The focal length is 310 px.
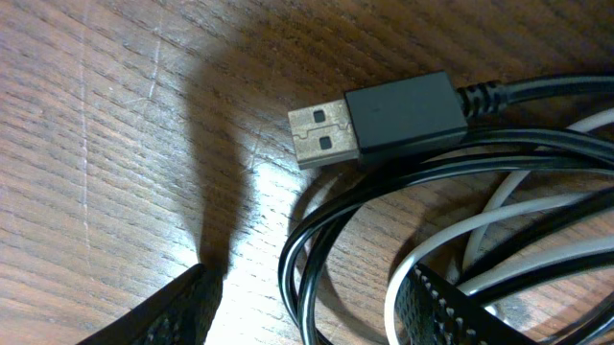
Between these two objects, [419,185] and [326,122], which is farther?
[419,185]

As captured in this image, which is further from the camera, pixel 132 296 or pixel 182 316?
pixel 132 296

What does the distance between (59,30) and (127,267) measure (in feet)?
0.222

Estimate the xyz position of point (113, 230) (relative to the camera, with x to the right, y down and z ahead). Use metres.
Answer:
(-0.057, 0.017, 0.089)

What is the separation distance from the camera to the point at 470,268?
0.306ft

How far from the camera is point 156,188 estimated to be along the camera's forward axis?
82 mm

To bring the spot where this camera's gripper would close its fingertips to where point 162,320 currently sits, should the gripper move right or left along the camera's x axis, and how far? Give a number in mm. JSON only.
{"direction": "left", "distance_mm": 30}

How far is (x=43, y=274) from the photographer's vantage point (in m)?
0.098

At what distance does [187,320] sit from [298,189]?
0.143 ft

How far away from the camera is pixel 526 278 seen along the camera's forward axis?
0.091 m

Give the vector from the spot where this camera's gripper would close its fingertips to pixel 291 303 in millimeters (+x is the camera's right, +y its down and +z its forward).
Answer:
(-5, 6, 0)

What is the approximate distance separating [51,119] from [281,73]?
0.183 ft

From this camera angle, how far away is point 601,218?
0.279 ft

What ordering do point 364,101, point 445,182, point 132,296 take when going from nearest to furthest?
point 364,101 < point 445,182 < point 132,296

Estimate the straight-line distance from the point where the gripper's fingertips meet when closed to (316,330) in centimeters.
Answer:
1.9

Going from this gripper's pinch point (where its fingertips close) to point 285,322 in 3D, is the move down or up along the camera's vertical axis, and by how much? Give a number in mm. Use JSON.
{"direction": "down", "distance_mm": 18}

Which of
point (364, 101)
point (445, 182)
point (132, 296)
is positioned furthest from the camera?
point (132, 296)

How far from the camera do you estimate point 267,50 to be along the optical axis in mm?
65

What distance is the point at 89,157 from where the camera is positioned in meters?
0.077

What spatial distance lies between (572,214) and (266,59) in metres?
0.089

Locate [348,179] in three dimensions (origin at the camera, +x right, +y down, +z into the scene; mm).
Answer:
(10, 2, 80)

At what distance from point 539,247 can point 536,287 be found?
0.018m

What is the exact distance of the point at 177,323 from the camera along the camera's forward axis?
0.236 ft

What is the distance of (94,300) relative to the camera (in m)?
0.104

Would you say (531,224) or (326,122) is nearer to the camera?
(326,122)

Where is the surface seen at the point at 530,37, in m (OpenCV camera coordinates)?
(0.045, -0.028, 0.063)

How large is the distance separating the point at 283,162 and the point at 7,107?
0.065 meters
